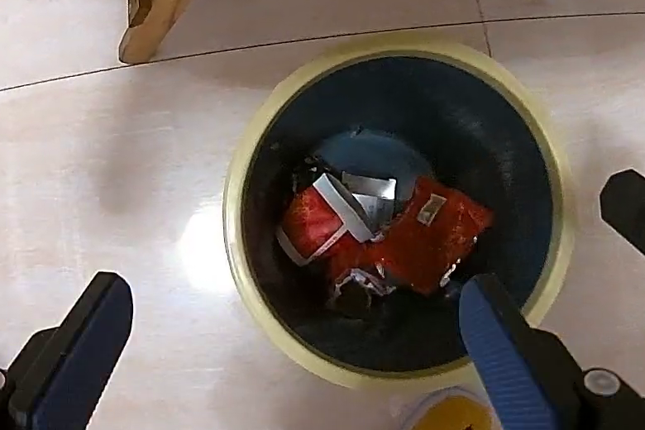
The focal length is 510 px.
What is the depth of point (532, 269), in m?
0.393
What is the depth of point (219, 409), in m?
0.613
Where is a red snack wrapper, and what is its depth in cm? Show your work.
Location: (437, 228)
Endpoints: (399, 214), (461, 260)
Apparent size = √((461 - 399)² + (260 - 214)²) = 77 px
True size ≈ 8.3 cm
Depth = focal length × true size / apparent size = 510 × 8.3 / 77 = 55.0 cm
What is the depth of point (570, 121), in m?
0.673
